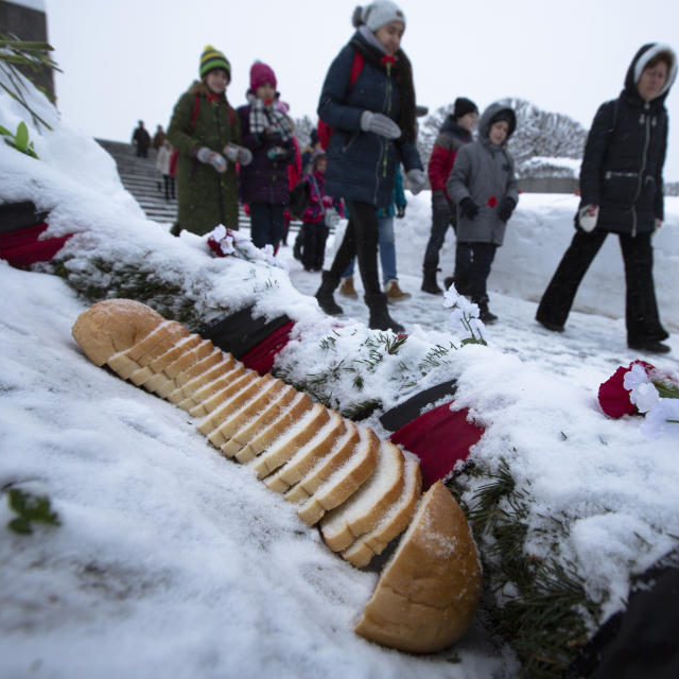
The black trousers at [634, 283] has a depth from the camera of 2.7 m.
